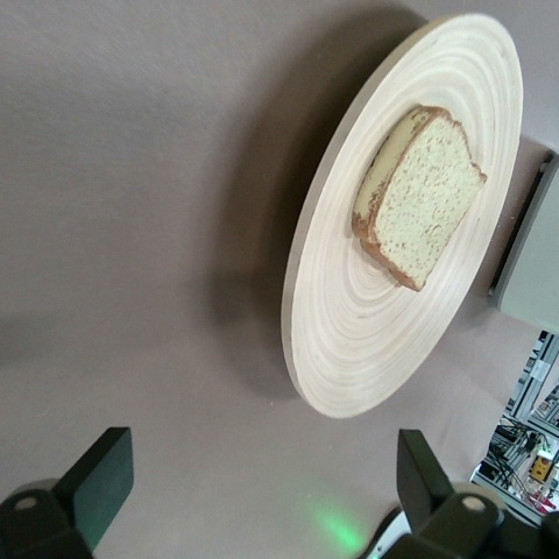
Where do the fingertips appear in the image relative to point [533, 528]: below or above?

In the image, the fingertips are above point [533, 528].

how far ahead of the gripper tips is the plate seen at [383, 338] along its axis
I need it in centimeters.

Roughly 23.1 centimeters.

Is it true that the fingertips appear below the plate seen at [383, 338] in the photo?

Yes.

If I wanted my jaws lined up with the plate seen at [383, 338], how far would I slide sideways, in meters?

Best guess: 0.090 meters to the right.

